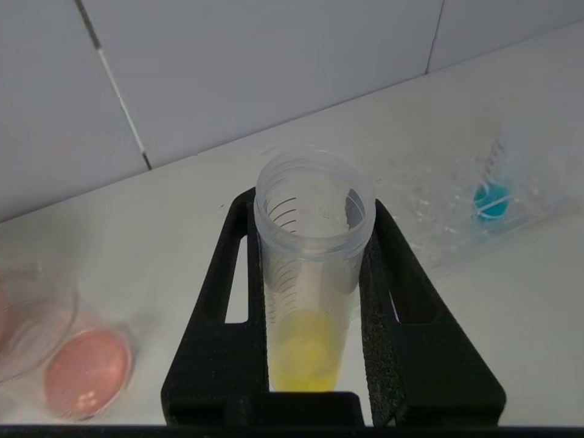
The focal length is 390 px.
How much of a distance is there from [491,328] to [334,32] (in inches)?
13.67

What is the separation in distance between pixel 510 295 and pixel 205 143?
0.361 metres

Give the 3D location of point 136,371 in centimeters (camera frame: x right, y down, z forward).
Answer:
(-13.0, 12.7, 32.0)

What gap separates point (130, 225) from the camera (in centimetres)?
41.3

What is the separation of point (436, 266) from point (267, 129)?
26.3 centimetres

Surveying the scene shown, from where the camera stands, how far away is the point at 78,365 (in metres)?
0.321

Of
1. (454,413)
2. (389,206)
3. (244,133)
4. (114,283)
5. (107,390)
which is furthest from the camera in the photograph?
(244,133)

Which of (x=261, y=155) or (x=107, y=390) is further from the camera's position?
(x=261, y=155)

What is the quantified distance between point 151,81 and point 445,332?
1.285ft

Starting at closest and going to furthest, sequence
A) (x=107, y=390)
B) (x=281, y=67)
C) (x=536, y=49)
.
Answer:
(x=107, y=390) < (x=281, y=67) < (x=536, y=49)

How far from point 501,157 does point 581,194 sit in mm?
85

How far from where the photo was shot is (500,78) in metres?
0.551

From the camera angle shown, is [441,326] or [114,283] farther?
[114,283]

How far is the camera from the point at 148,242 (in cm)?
40.0

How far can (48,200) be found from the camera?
0.431 meters

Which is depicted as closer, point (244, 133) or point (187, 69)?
point (187, 69)

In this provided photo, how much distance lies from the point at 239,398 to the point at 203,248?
339mm

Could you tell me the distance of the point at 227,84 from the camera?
434mm

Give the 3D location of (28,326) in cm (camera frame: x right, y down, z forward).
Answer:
(-24.2, 9.9, 34.6)

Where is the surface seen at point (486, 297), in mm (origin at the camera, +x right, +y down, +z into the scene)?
(171, 69, 354)

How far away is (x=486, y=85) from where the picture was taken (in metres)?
0.544

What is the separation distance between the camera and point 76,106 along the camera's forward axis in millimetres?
372

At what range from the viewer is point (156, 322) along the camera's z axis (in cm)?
34.6
